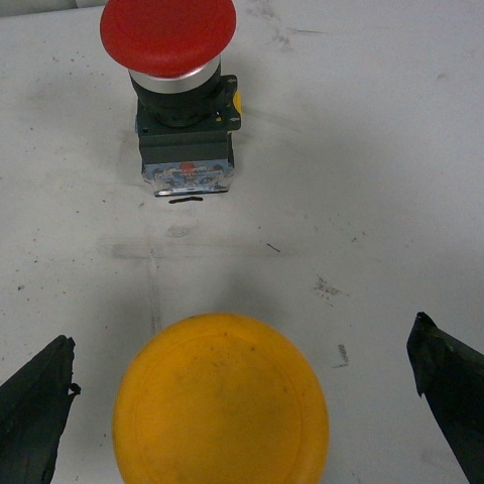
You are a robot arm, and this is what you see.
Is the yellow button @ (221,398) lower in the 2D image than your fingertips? yes
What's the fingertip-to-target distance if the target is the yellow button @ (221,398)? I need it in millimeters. 31 millimetres
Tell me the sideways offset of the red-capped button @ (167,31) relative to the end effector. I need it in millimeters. 15 millimetres left
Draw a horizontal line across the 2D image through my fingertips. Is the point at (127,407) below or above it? below
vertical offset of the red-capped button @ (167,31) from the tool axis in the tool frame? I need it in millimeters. 66 millimetres up
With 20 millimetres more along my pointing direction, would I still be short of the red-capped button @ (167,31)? yes
